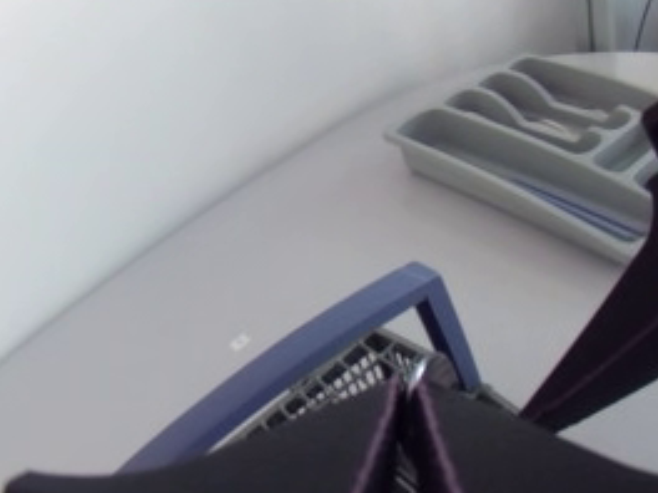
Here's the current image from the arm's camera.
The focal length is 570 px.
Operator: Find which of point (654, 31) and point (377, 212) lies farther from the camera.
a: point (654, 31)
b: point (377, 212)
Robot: a: point (654, 31)
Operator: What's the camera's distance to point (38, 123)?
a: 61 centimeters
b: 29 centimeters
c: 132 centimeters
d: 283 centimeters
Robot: a: 61 centimeters
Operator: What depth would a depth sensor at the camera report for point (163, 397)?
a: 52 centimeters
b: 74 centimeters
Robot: a: 52 centimeters
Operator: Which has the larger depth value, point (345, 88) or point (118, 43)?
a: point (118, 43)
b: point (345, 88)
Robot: b: point (345, 88)
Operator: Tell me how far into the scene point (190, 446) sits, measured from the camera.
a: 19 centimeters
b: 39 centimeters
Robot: a: 19 centimeters
